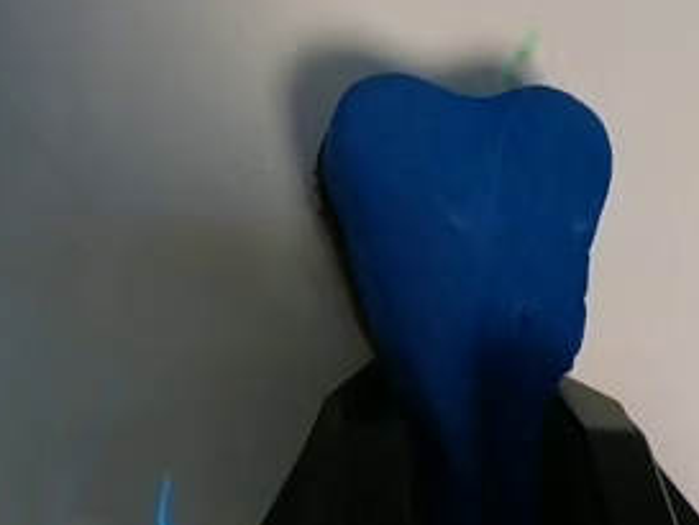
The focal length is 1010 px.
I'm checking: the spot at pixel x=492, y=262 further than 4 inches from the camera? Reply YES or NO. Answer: YES.
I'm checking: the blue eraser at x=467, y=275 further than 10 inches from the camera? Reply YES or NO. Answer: NO.
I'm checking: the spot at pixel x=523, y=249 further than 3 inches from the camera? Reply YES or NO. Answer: YES.
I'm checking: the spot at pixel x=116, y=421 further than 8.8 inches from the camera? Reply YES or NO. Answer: NO.
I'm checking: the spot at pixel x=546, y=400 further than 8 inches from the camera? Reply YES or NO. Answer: NO.
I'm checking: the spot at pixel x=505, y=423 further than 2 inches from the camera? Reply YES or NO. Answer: YES.
